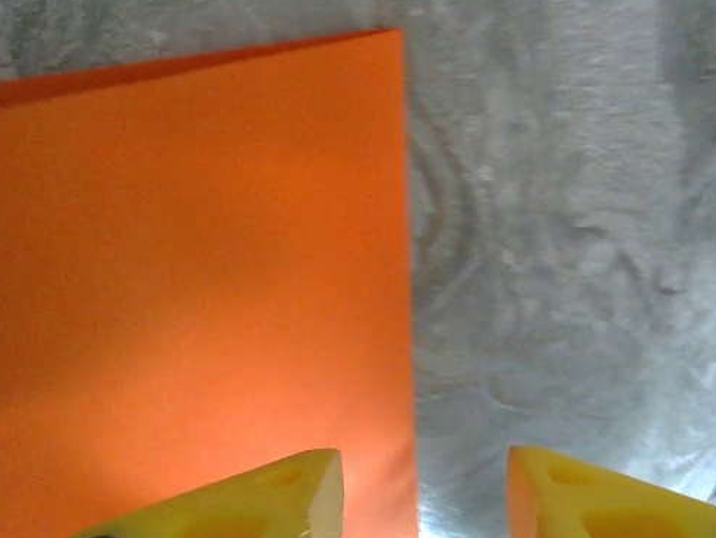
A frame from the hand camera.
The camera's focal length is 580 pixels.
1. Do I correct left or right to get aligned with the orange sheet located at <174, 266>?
left
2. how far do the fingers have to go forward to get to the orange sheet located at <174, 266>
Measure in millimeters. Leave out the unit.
23
